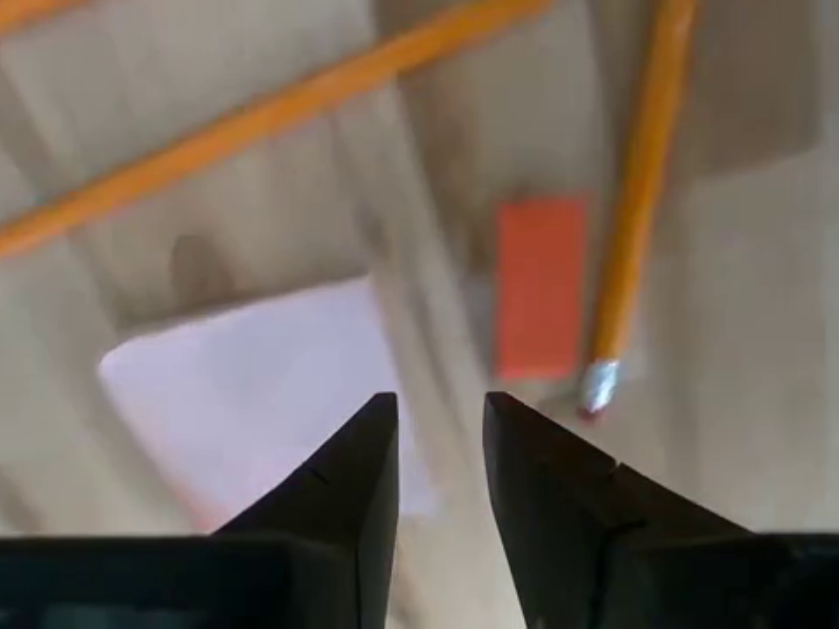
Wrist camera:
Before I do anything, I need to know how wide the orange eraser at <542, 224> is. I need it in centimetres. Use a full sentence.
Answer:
Measured across, the orange eraser at <542, 224> comes to 2.1 cm.
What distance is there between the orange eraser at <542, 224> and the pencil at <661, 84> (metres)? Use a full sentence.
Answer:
The orange eraser at <542, 224> and the pencil at <661, 84> sit about 0.039 m from each other.
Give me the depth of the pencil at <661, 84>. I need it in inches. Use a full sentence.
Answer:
The estimated depth of the pencil at <661, 84> from the camera is 4.8 in.
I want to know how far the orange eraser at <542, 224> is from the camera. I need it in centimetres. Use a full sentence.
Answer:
The range from the camera to the orange eraser at <542, 224> is 13.9 cm.
